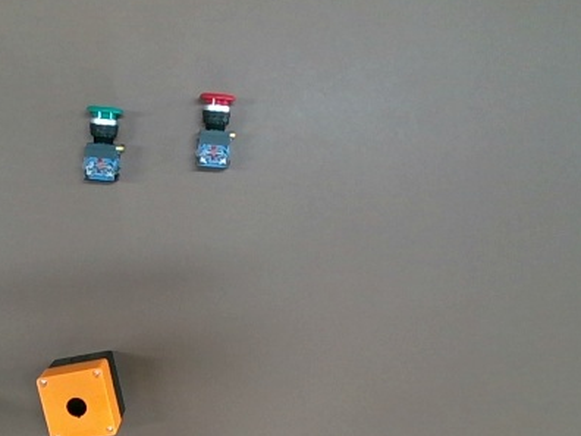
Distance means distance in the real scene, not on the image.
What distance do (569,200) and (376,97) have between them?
9.85 inches

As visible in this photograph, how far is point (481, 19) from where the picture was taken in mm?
650

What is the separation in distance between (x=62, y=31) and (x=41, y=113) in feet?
0.29

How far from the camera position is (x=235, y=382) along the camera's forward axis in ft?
2.15

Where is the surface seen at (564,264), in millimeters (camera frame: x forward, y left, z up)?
(685, -312, -56)

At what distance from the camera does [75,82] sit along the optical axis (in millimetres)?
609

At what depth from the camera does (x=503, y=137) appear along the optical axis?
664 mm

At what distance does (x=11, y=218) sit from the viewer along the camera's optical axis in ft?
2.01

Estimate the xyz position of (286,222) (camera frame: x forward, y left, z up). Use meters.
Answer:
(0.647, 0.006, -0.006)

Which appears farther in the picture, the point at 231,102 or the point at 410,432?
the point at 410,432

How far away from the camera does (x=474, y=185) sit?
66.6cm

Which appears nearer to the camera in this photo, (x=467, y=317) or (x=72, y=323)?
(x=72, y=323)

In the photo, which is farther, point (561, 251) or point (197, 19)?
point (561, 251)

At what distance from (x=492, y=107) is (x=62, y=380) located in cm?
55.5

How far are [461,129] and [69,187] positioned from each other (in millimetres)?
439

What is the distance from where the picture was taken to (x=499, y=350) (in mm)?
687

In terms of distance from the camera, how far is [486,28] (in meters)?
0.65

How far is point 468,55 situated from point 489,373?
0.36m

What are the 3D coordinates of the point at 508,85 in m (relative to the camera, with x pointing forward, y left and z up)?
(0.660, -0.235, 0.142)

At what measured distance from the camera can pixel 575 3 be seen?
66.0 cm

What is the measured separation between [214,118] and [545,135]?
36.6 cm
